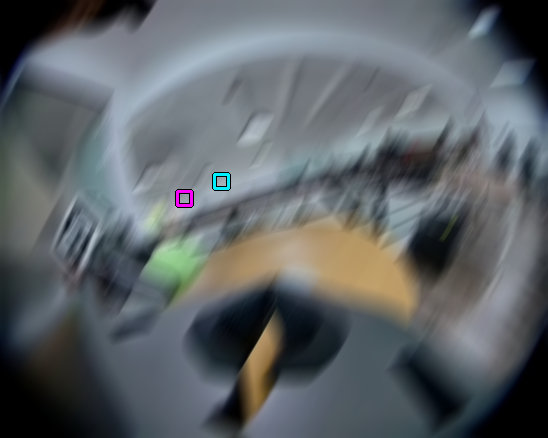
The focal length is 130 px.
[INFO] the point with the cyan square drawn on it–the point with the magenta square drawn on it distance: 2.2 meters
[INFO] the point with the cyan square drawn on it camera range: 6.5 meters
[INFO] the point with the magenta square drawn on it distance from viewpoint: 6.0 meters
